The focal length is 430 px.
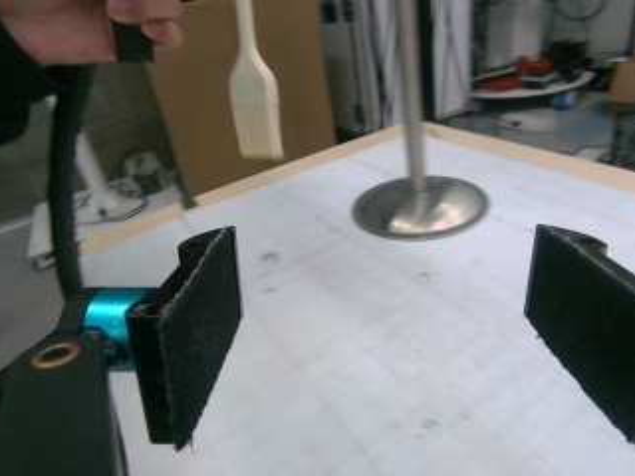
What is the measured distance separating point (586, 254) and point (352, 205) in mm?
432

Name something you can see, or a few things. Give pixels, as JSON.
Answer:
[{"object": "bristles", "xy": [253, 102]}]

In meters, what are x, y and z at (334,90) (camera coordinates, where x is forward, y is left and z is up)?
(2.558, -0.103, 0.879)

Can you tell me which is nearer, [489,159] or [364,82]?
[489,159]

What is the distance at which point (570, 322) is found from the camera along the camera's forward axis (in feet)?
0.277

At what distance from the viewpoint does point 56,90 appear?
310 mm

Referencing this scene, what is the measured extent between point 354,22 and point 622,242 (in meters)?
2.114

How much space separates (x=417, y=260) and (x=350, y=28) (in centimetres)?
213.5

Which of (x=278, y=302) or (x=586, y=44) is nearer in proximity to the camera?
(x=278, y=302)

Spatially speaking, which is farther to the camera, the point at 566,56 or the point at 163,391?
the point at 566,56

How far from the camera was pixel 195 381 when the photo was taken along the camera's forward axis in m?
0.079

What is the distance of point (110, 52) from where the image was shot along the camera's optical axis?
0.984ft

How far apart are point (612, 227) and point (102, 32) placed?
17.31 inches

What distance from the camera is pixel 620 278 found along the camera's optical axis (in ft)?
0.231

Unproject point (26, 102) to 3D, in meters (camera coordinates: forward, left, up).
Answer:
(0.306, 0.200, 0.094)

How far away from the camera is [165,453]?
0.264m

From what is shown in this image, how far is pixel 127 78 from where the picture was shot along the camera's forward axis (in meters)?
2.311

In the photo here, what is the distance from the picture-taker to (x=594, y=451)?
0.215 meters
